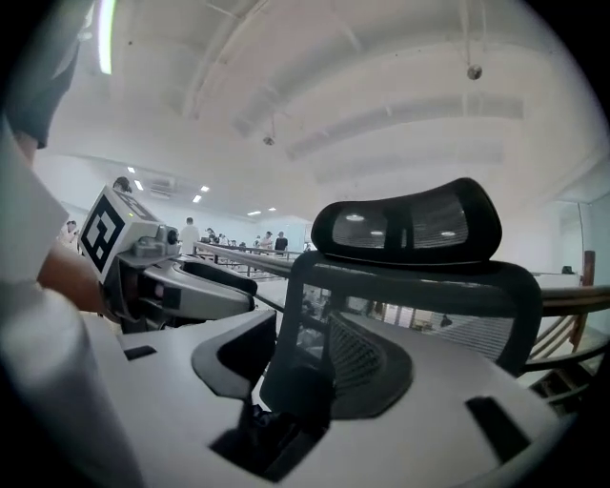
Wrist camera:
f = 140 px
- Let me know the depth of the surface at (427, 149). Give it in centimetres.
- I'd estimate 229 centimetres.
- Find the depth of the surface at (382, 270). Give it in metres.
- Maybe 0.26 metres.
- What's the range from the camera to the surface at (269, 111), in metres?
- That's 2.14 metres.
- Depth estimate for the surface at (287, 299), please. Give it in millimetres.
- Somewhere near 398 millimetres.
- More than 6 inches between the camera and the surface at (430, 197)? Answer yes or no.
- Yes.
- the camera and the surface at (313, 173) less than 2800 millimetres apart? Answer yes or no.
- No.
